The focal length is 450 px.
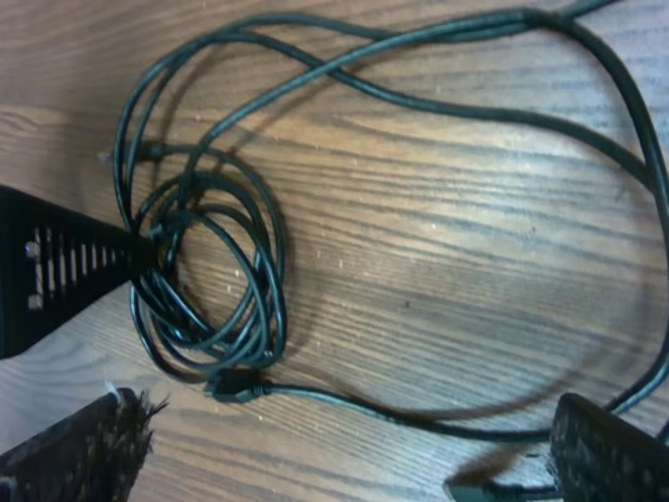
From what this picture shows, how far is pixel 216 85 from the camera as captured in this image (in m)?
0.241

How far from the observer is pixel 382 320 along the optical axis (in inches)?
8.11

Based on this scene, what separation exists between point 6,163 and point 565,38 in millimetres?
388

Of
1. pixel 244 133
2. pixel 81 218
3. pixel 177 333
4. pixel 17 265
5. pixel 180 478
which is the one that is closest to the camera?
pixel 17 265

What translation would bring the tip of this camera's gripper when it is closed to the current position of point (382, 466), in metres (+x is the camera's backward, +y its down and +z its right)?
(-0.119, 0.068, 0.019)

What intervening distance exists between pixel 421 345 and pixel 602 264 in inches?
3.13

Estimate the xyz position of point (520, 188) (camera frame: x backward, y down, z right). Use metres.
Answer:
(-0.170, -0.024, 0.072)

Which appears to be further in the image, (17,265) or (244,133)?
(244,133)

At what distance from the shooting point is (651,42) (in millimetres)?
145

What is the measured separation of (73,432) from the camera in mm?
73

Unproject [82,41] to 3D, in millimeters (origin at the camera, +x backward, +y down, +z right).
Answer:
(-294, -134, -160)

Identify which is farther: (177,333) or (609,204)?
(177,333)

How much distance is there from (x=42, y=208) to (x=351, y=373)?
151 mm

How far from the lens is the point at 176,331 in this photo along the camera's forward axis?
0.865 feet

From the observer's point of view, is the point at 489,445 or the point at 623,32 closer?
the point at 623,32

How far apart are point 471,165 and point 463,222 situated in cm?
2.3

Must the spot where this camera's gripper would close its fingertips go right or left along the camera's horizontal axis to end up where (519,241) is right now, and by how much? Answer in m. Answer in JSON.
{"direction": "right", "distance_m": 0.068}

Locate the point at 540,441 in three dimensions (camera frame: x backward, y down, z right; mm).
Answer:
(-176, 76, 82)

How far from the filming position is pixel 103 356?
1.041 feet

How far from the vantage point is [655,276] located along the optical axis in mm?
151

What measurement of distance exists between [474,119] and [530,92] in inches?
0.87

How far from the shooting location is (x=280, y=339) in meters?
0.221

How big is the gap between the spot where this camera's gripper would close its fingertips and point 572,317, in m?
0.111

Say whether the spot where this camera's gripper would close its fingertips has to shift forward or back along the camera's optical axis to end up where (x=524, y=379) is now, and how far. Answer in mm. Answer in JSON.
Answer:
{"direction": "forward", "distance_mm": 82}

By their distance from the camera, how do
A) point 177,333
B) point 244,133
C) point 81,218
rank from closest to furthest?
point 81,218 → point 244,133 → point 177,333

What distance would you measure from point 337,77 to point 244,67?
5.7 centimetres

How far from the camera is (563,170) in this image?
162 mm
